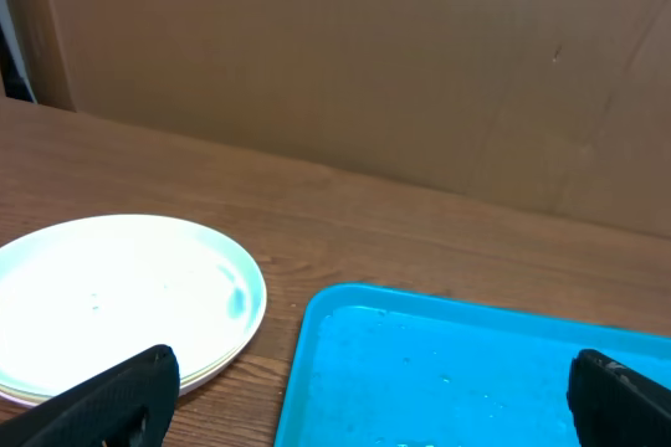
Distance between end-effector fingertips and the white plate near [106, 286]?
29.2 centimetres.
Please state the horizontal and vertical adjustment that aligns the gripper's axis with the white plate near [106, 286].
Left 20.4 centimetres and down 10.3 centimetres.
